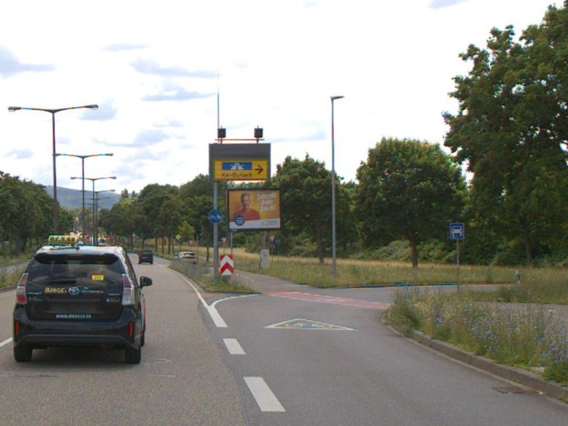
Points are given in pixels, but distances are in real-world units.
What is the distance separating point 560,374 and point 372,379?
2.15 metres

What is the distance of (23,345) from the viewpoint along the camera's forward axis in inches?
544

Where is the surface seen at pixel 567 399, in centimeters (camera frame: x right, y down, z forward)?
(302, 191, 1195)

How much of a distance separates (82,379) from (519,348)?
6.21 m

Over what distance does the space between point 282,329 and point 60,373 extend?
348 inches

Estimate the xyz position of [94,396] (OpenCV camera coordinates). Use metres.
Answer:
(-1.95, 1.80, 10.94)

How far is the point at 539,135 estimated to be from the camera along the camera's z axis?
5038 cm

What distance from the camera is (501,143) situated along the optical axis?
45.7m

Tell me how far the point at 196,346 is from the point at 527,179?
100ft

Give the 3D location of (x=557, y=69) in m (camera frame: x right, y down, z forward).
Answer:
(10.82, -5.45, 44.86)

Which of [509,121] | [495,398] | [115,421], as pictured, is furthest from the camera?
[509,121]

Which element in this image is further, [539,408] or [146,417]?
[539,408]

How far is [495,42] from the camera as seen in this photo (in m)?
47.7

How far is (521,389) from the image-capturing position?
41.5 feet

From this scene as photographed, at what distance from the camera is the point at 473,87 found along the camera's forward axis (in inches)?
1843

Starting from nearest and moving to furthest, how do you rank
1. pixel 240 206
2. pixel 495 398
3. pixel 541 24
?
pixel 495 398 → pixel 541 24 → pixel 240 206

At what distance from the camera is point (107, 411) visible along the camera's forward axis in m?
9.93

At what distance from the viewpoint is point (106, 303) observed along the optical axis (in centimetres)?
1339

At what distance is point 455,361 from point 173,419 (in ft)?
23.4

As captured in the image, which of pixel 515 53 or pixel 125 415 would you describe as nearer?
pixel 125 415

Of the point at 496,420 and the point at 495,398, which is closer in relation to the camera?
the point at 496,420

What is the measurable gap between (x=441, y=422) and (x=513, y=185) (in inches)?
1804

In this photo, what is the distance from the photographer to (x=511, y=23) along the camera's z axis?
4902 cm
